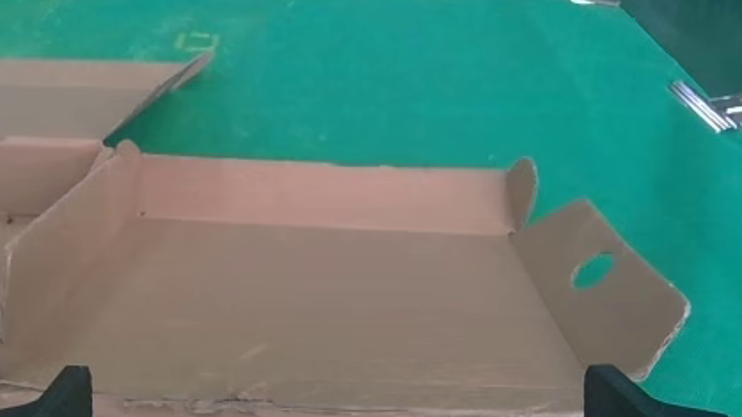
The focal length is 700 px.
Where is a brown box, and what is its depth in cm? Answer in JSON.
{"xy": [304, 334], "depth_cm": 32.4}
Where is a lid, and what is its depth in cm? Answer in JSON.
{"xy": [39, 98], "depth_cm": 53.5}
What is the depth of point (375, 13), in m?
0.692
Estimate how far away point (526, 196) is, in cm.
38.8
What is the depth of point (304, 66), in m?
0.596
